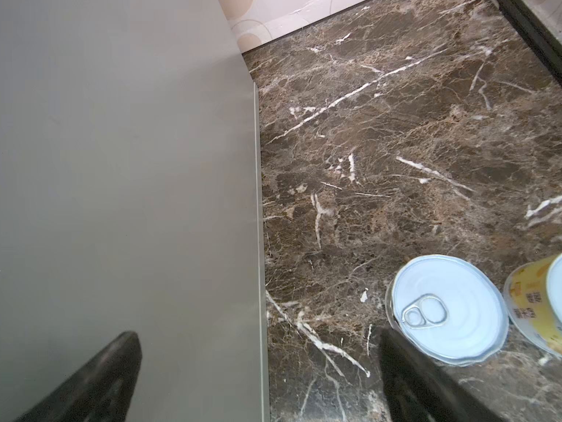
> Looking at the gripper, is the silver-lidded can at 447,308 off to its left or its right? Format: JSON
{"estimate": "right"}
